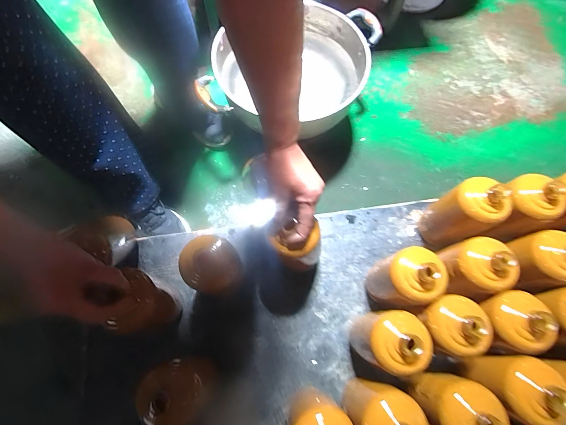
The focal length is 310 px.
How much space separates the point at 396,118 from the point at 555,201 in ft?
1.523

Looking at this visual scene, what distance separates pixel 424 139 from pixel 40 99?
0.805 metres

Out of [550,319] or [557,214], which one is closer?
[550,319]

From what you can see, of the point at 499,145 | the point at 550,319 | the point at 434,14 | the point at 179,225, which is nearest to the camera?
the point at 550,319

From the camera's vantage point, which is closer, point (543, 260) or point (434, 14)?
point (543, 260)

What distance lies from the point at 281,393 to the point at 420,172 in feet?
1.982

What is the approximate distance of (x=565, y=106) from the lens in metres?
0.831

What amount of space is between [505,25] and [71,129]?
1.258m

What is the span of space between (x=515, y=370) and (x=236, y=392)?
0.414 metres

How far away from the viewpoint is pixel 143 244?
0.590 m

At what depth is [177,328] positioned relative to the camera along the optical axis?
54.0cm

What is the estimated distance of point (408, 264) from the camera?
44.5 centimetres

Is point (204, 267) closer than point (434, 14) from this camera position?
Yes

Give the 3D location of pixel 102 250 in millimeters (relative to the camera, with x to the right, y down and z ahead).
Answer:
(-247, 51, 417)

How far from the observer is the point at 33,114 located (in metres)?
0.388

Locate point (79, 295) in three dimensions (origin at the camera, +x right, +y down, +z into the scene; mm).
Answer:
(-235, 96, 353)

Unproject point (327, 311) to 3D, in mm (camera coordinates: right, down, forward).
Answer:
(82, 183, 563)

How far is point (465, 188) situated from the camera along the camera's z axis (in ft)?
1.565

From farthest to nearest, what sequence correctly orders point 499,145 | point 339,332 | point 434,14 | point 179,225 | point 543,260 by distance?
1. point 434,14
2. point 499,145
3. point 179,225
4. point 339,332
5. point 543,260

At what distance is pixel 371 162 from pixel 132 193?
0.566 m

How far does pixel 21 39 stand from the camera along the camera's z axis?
342 millimetres

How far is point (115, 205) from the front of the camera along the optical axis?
0.621 m

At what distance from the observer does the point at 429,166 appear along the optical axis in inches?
31.04
